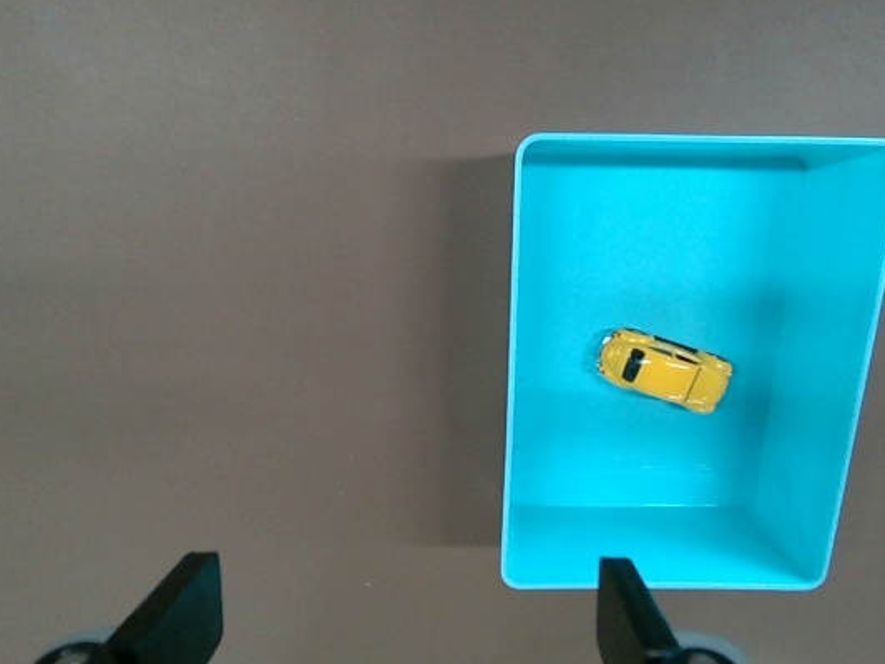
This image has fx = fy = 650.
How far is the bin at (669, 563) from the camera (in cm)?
45.0
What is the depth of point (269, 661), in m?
0.600
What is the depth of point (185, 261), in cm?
50.1
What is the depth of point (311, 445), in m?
0.542
